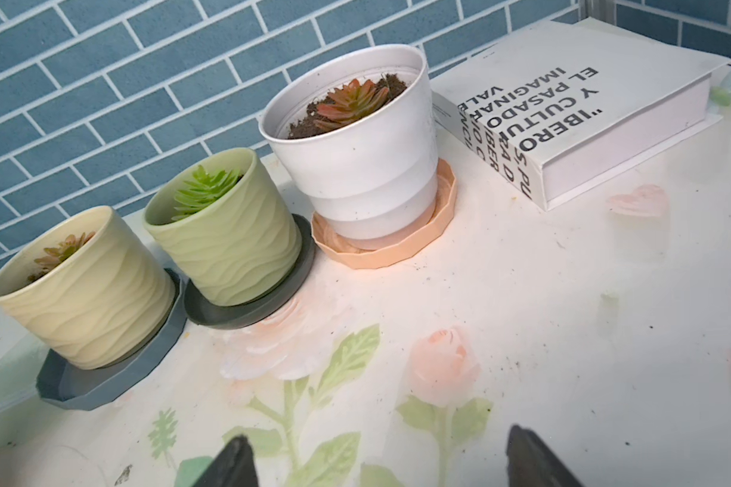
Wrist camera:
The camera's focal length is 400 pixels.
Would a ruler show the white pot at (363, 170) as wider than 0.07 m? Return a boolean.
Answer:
true
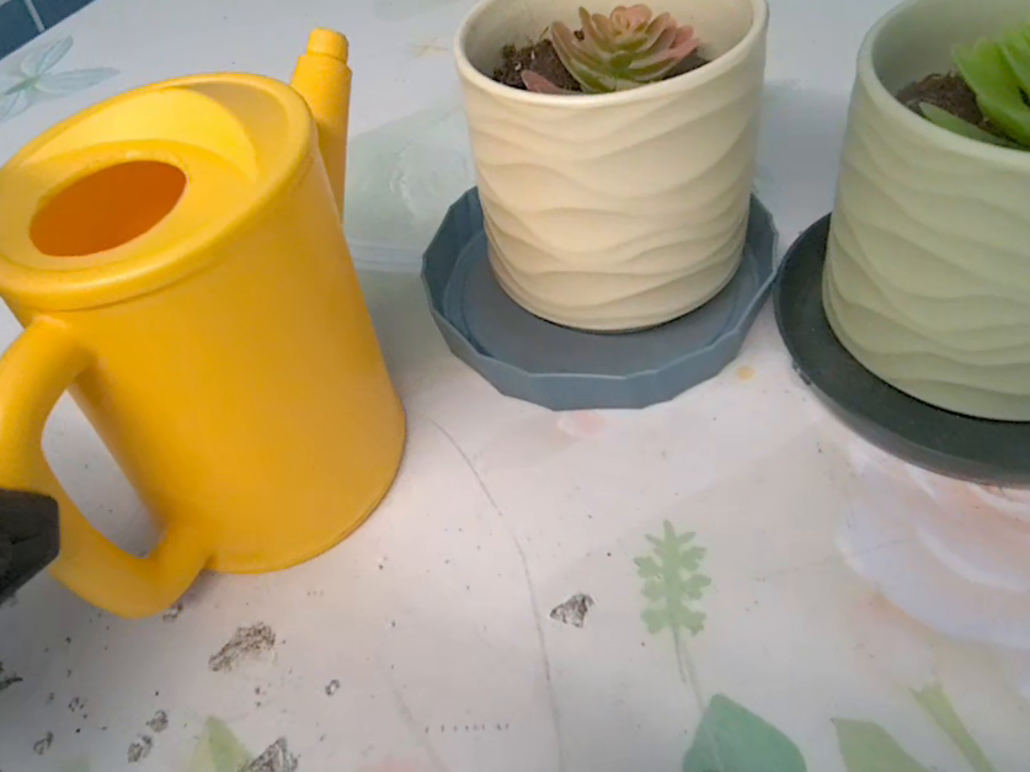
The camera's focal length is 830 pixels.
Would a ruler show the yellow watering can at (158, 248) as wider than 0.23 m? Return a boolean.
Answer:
false
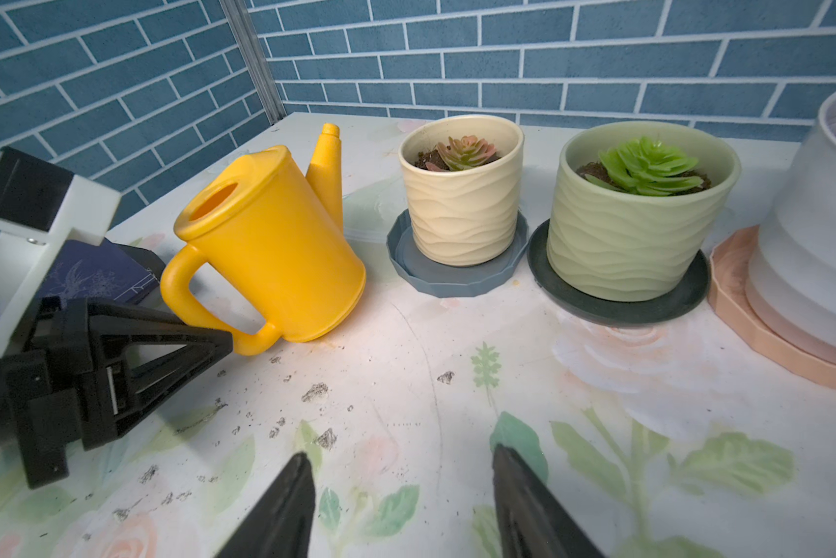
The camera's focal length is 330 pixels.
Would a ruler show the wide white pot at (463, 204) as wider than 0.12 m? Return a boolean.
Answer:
false
